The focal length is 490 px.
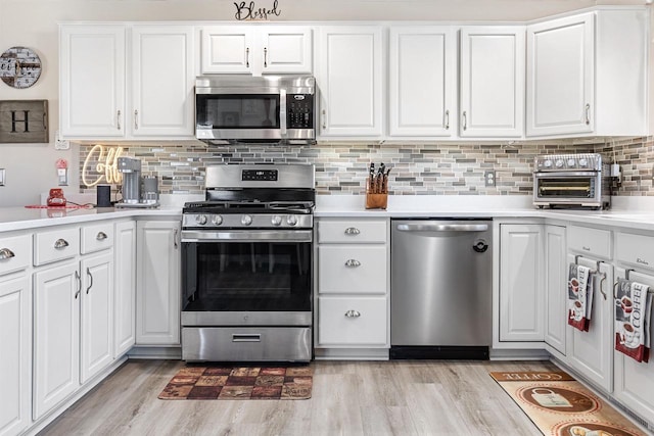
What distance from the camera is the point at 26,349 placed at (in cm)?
179

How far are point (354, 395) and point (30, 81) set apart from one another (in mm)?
3166

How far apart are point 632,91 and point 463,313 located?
168cm

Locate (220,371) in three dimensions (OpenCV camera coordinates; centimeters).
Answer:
(-61, 87, 277)

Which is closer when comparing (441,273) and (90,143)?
(441,273)

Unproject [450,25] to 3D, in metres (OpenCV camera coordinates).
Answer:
(0.81, -1.27, 3.19)

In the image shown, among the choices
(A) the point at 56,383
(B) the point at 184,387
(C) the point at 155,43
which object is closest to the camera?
(A) the point at 56,383

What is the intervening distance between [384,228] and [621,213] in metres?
1.31

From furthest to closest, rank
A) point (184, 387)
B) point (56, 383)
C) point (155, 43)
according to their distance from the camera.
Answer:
point (155, 43), point (184, 387), point (56, 383)

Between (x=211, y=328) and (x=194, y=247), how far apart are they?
1.59 feet

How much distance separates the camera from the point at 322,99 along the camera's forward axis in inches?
126

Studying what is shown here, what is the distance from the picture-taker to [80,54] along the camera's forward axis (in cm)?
320

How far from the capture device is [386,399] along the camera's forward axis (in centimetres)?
239

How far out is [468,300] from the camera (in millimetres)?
2918

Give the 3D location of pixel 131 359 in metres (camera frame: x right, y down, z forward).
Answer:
(-1.20, 0.87, 2.97)

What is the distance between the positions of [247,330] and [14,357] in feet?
4.25

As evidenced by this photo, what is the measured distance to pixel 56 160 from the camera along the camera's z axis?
3.54 metres

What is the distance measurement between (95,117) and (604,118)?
10.6 ft

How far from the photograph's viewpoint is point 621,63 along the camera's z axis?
292 cm

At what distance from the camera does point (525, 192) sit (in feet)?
11.6

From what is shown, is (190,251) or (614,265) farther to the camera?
(190,251)

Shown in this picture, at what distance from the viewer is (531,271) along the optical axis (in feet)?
9.57

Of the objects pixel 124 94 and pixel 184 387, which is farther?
pixel 124 94
